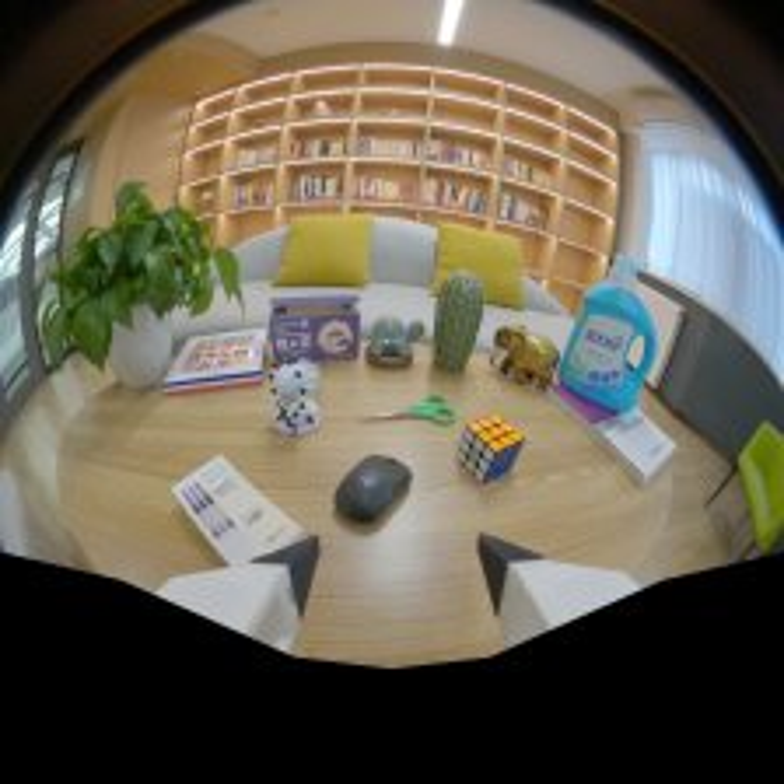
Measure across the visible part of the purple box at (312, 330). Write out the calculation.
Actual span ≈ 15.5 cm
Edge pixels: (270, 332), (358, 328)
Apparent span = sqrt((358 - 270)^2 + (332 - 328)^2) = 88 px
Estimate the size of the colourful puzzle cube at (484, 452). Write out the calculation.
Actual span ≈ 7.0 cm
Edge pixels: (470, 470), (508, 424)
Apparent span = sqrt((508 - 470)^2 + (470 - 424)^2) = 60 px
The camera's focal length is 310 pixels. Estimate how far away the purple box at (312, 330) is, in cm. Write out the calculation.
Depth = focal length * actual span / apparent span = 310 * 15.5 / 88 = 54.6 cm
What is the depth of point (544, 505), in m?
0.31
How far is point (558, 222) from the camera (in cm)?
188.4
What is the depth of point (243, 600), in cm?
6.6
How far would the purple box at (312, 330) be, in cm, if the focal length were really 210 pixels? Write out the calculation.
Depth = focal length * actual span / apparent span = 210 * 15.5 / 88 = 37.0 cm
